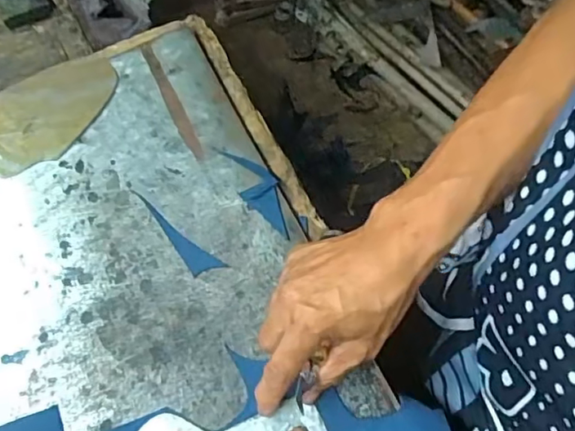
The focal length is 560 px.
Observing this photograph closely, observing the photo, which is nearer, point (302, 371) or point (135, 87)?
point (302, 371)

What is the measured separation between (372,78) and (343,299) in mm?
1450

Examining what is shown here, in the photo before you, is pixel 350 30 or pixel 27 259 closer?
pixel 27 259

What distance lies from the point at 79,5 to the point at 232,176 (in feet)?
2.34

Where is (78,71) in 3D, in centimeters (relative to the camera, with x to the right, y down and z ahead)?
(-19.8, -13.7, 52.7)

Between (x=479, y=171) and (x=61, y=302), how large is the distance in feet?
1.06

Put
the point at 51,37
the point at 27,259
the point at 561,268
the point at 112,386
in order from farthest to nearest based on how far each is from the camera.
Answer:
the point at 51,37 > the point at 27,259 > the point at 112,386 > the point at 561,268

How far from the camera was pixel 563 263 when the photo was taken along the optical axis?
11.47 inches

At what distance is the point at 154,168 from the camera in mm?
487

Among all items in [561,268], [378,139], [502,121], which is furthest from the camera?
[378,139]

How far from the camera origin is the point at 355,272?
0.36m

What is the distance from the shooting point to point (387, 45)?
171.2cm

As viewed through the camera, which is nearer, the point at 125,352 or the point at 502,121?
the point at 502,121

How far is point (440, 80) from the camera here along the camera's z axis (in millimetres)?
1691

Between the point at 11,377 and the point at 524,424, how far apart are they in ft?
1.18

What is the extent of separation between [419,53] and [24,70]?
4.399ft

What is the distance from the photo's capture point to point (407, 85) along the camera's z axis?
1.70 m

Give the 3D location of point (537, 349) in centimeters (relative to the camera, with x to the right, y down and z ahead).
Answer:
(13.9, 7.5, 32.0)

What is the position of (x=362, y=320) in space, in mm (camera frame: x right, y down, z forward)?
(47, 66, 356)

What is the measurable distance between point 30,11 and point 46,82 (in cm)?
13.6

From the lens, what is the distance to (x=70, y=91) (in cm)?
51.9

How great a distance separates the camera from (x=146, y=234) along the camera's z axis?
46.3cm

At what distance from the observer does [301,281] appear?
370mm
